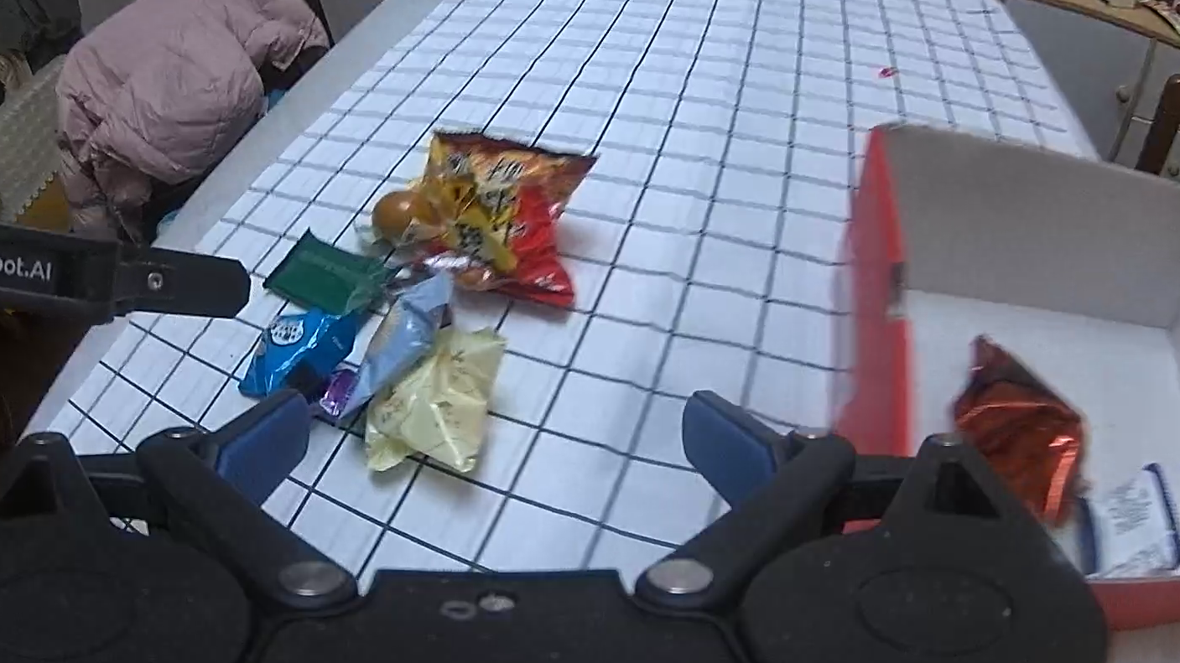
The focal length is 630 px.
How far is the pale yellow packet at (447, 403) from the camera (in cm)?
29.9
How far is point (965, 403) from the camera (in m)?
0.212
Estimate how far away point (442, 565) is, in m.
0.260
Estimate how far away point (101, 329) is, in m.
0.405
